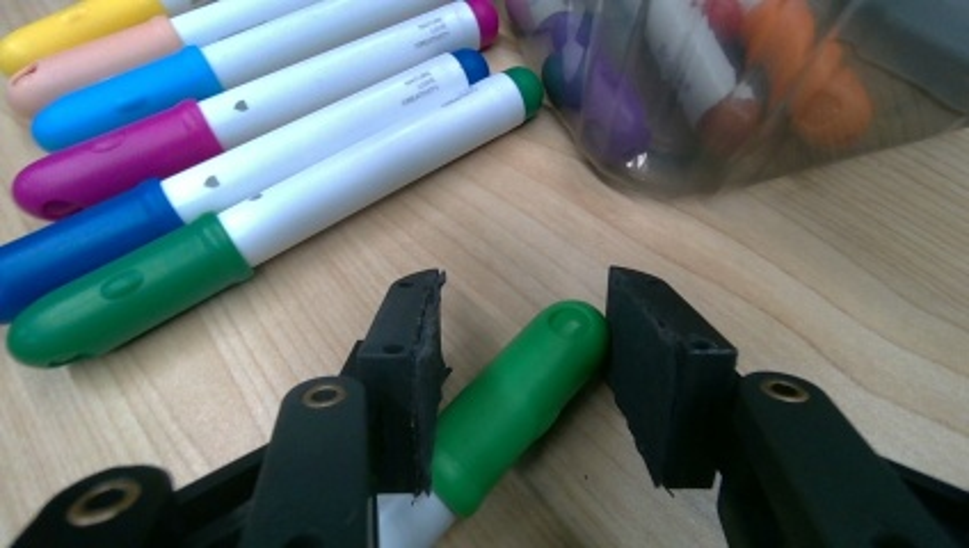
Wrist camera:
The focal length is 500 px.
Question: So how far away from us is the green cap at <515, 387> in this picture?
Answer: approx. 0.094 meters

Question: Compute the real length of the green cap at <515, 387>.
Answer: approx. 0.039 meters

